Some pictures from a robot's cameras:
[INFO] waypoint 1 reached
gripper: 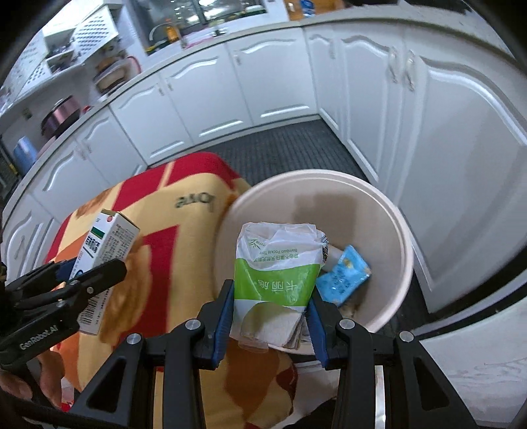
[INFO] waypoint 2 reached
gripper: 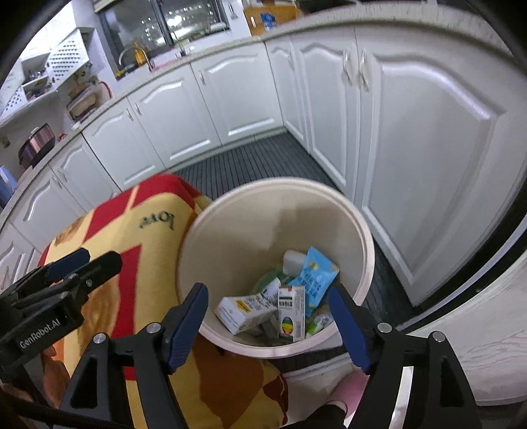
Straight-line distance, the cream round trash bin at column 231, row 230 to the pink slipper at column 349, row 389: 51.4 cm.
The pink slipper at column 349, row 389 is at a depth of 39.5 cm.
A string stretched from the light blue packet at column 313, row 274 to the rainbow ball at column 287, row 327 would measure 11.0 cm.
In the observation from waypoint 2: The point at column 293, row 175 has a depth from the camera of 102.5 cm.
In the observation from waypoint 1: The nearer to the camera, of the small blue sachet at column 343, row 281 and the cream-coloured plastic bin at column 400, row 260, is the cream-coloured plastic bin.
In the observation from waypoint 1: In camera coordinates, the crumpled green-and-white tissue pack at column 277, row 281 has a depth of 10.2 cm.
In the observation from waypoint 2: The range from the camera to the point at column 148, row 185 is 30.0 cm.
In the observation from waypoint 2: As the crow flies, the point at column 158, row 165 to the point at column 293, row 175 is 100.2 cm.
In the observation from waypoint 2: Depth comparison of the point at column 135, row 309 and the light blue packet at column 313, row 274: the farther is the light blue packet at column 313, row 274.
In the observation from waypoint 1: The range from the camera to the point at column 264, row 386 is 27.6 cm.
